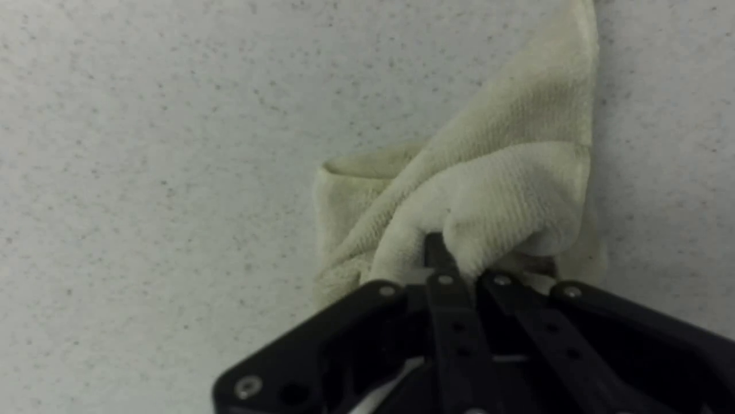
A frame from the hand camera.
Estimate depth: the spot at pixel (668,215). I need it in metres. Roughly 0.192 metres.
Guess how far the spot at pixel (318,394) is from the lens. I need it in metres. It's about 0.087 metres away.
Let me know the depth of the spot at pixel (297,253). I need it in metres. I'd estimate 0.193 metres.
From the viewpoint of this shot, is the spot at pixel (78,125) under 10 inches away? Yes
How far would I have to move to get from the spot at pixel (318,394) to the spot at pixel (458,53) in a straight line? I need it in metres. Around 0.138 metres, point to point.
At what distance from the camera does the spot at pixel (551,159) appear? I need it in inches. It's about 6.6 inches away.
